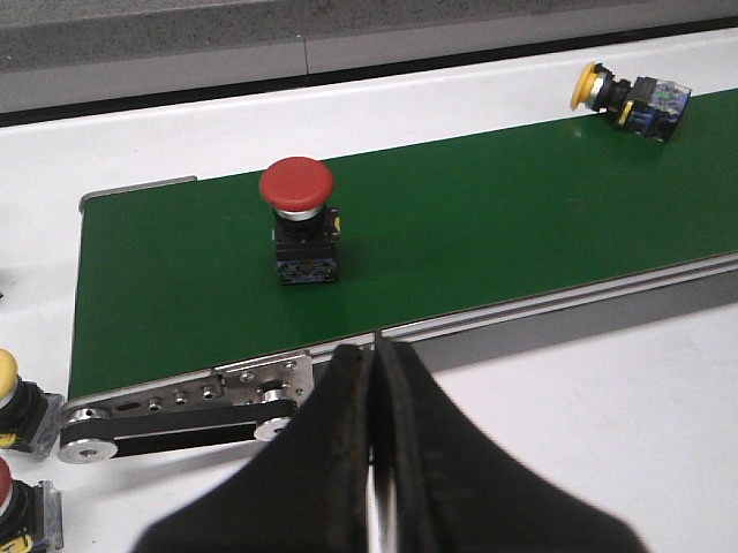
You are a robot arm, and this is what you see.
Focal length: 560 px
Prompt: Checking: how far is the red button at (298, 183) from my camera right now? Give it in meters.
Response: about 0.281 m

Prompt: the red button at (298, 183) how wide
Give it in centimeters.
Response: about 3.7 cm

